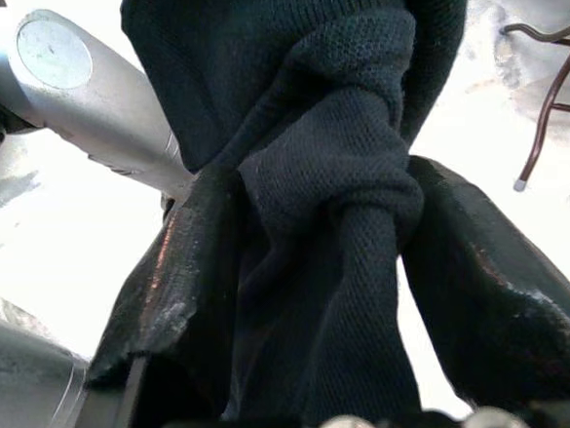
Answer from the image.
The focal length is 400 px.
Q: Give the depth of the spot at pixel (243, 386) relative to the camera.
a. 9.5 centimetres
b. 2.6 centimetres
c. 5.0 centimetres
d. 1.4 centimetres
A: a
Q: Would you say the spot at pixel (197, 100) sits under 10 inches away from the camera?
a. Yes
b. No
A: a
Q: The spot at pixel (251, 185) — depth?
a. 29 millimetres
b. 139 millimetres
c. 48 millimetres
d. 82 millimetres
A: d
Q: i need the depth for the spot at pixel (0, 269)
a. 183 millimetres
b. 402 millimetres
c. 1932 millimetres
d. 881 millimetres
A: d
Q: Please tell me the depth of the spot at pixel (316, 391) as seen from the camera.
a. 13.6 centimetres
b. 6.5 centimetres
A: b
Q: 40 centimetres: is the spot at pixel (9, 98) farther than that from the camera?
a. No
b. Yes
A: a
